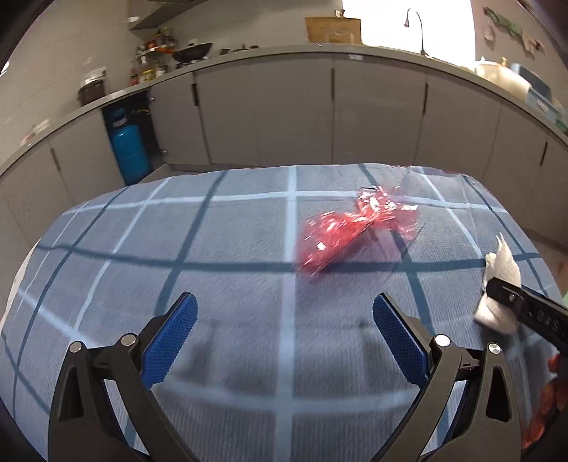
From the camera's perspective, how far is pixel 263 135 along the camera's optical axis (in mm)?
1129

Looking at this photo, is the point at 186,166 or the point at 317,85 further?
the point at 186,166

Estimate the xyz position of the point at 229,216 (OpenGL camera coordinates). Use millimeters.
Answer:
(-60, 18, -234)

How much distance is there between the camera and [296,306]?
151 millimetres

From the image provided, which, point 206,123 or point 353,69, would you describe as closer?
point 353,69

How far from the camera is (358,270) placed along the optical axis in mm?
170

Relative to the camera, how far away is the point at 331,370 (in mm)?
115

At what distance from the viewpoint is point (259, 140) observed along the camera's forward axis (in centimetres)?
115.9

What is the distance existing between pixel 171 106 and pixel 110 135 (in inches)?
19.99

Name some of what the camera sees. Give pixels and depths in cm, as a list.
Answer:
- counter (284, 49): 75.9 cm

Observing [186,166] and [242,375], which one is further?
[186,166]

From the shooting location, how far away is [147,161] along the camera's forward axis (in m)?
1.41

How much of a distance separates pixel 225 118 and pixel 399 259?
1.26 metres

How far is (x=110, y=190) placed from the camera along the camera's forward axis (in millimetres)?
1072

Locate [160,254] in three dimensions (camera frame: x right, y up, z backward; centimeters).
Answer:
(-12.8, -2.2, -19.9)

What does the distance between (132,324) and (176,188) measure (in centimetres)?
21.7

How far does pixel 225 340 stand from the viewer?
5.28 inches

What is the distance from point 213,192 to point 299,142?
0.93 m
